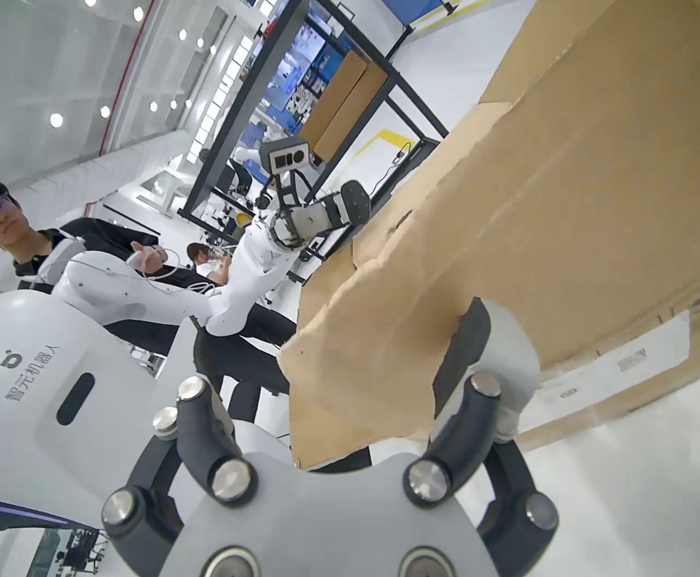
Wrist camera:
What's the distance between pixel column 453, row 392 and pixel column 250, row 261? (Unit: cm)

about 50.2 centimetres

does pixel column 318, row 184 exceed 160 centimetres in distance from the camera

nope

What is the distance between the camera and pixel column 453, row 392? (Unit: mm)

about 78 millimetres

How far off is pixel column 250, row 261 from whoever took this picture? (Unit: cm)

about 52.0 centimetres

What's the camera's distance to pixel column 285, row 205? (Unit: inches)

about 14.4 inches

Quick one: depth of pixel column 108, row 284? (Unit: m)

about 0.453 metres

